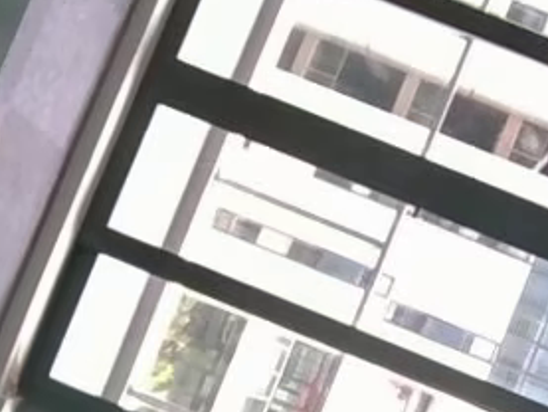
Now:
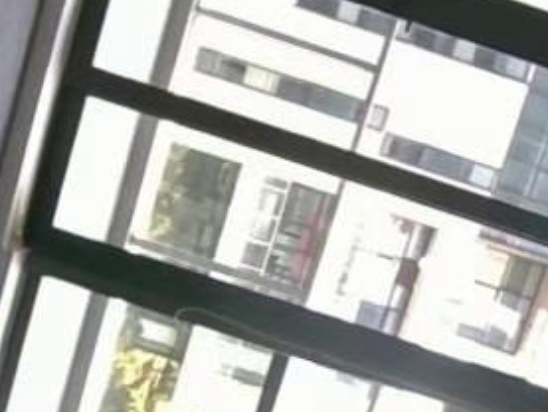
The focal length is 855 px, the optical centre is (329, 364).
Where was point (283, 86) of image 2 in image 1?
[294, 249]
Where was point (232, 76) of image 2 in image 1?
[247, 235]
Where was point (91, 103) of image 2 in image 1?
[102, 262]
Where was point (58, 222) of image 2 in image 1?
[55, 374]
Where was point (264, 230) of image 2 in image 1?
[263, 385]
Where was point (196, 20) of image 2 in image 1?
[214, 188]
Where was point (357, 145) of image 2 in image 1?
[361, 313]
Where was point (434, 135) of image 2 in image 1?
[436, 309]
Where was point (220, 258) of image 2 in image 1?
out of view
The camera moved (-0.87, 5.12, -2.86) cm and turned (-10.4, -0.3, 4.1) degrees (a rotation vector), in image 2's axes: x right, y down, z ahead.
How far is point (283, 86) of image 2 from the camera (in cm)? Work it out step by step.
In image 1: (294, 249)
Lens distortion: small
Without the rotation = (294, 249) rotated by (10.4, 0.3, -4.1) degrees = (283, 88)
Parallax in y = 88 - 86 = 2 px, too small to triangulate
Depth ~ 256.7 cm
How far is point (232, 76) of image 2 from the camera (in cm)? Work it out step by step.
In image 1: (247, 235)
Lens distortion: small
Without the rotation = (247, 235) rotated by (10.4, 0.3, -4.1) degrees = (233, 77)
Parallax in x = 233 - 232 = 1 px, too small to triangulate
Depth ~ 258.4 cm
